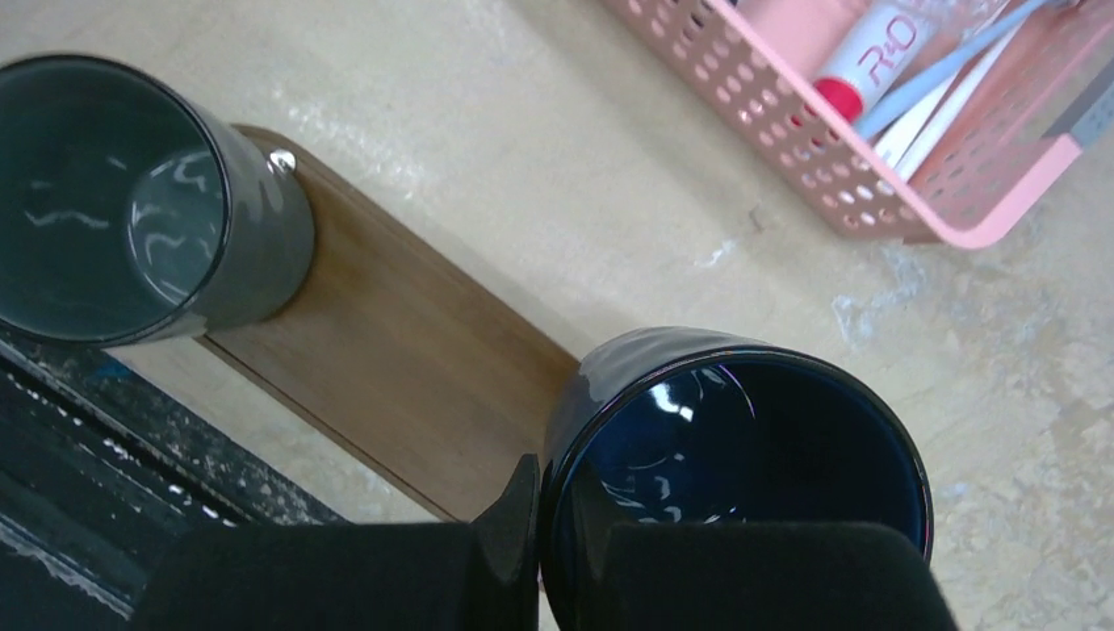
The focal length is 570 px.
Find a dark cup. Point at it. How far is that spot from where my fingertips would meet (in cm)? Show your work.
Where the fingertips would meet: pixel (558, 463), depth ≈ 14.6 cm
Dark cup: pixel (156, 217), depth ≈ 24.9 cm
Forward = object depth - fingertip depth = 24.9 - 14.6 = 10.3 cm
Right of the fingertips ≈ -17.9 cm
Down from the fingertips ≈ -8.2 cm
Distance = sqrt(forward^2 + right^2 + down^2) = sqrt(10.3^2 + (-17.9)^2 + (-8.2)^2) = 22.2 cm
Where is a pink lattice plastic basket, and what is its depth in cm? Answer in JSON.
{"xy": [748, 51], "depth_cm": 22.3}
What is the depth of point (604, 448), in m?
0.187
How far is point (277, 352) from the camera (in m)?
0.266
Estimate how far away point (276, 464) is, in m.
0.293
